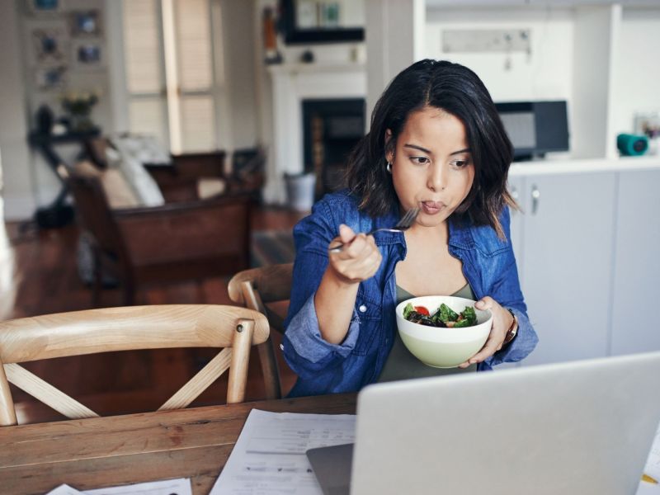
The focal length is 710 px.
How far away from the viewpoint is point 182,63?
800 centimetres

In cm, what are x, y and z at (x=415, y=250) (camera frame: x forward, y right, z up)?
(129, 15, -1)

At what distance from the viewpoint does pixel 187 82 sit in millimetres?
8086

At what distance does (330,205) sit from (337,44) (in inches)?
250

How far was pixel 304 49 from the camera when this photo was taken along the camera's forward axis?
7.34m

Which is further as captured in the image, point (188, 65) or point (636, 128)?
point (188, 65)

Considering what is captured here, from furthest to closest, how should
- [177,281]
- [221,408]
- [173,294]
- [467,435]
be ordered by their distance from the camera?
1. [173,294]
2. [177,281]
3. [221,408]
4. [467,435]

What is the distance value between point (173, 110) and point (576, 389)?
313 inches

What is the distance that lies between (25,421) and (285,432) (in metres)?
1.90

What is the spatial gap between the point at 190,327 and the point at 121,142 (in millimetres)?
5128

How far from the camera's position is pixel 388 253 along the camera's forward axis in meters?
1.25

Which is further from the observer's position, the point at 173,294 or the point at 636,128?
the point at 173,294

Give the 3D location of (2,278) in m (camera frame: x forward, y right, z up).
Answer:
(5.02, -2.30, -0.22)

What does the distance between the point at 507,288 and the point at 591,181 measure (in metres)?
1.53

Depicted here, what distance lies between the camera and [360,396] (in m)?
0.58

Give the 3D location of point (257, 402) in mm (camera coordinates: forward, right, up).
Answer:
(1121, -113, -243)

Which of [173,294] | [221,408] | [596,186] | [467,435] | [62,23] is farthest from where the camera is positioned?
[62,23]

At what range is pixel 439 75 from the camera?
1149 mm

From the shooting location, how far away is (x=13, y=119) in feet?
24.1

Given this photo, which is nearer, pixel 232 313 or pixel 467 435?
pixel 467 435

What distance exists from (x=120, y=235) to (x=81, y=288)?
4.70ft

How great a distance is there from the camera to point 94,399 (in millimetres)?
2846

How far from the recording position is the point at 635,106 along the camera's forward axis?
3193 mm
